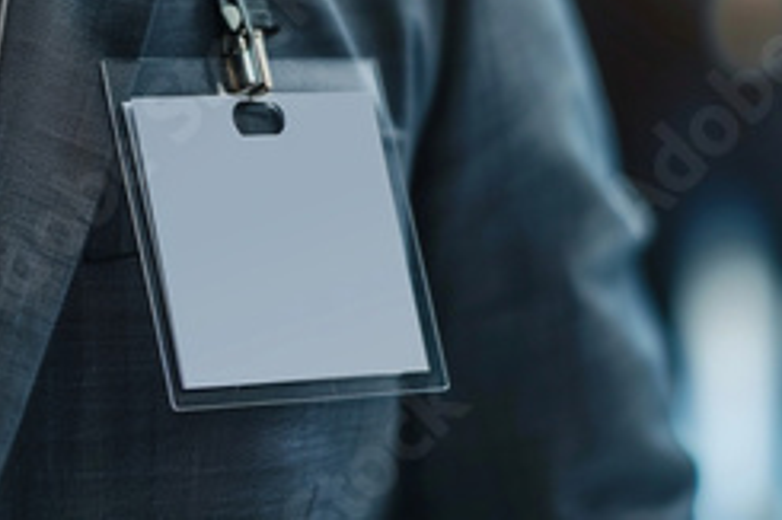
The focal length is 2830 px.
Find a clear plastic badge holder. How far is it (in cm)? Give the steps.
Position in the image: (272, 234)
Endpoints: (177, 59), (359, 393)
Size in the image = √((359 - 177)² + (393 - 59)²) = 380 px
True size ≈ 11.9 cm
Distance from the camera = focal length × true size / size in the image = 2830 × 11.9 / 380 = 88.6 cm
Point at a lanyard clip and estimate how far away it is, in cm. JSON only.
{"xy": [244, 46], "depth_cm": 89.8}
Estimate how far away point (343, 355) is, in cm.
87.7
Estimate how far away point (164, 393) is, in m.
0.874
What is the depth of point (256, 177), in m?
0.886
